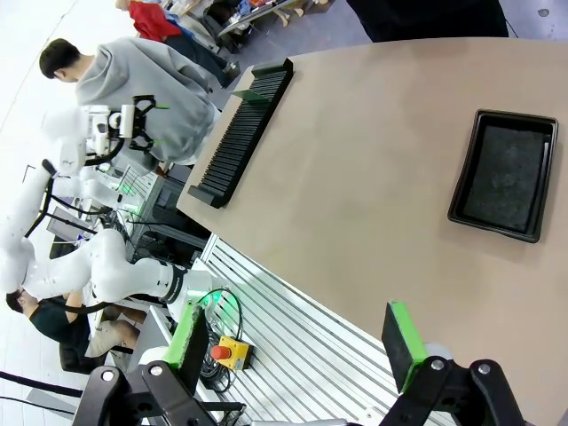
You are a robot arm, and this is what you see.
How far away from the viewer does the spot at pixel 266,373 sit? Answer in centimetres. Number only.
76.2
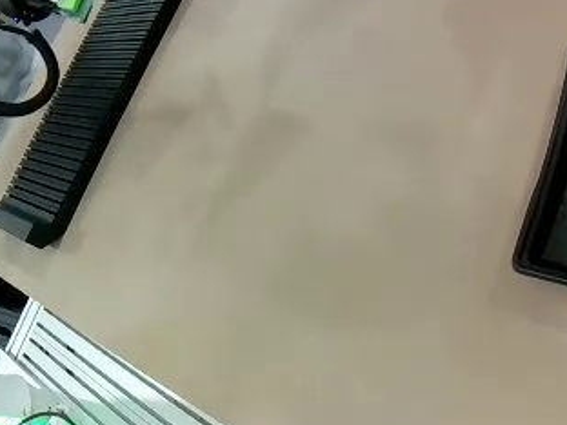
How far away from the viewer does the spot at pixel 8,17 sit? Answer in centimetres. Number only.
77.1
